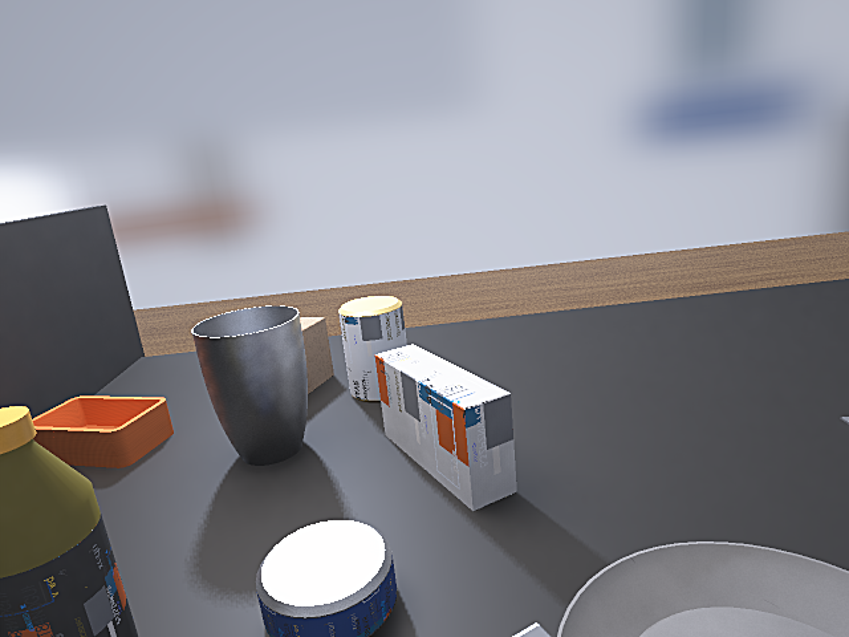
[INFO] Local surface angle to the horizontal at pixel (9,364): 90 degrees
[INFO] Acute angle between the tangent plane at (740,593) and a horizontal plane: 32 degrees
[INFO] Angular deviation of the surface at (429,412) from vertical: 0 degrees
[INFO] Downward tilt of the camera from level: 16 degrees
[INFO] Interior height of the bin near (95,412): 35 millimeters
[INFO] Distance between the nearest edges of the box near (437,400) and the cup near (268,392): 67 millimeters
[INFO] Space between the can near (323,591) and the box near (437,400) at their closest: 86 millimeters
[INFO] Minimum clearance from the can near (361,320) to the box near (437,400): 70 millimeters
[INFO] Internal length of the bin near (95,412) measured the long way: 118 millimeters
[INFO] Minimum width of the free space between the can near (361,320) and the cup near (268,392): 74 millimeters
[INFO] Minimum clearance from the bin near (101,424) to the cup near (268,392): 93 millimeters
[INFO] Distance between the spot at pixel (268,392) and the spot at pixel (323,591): 219 millimeters
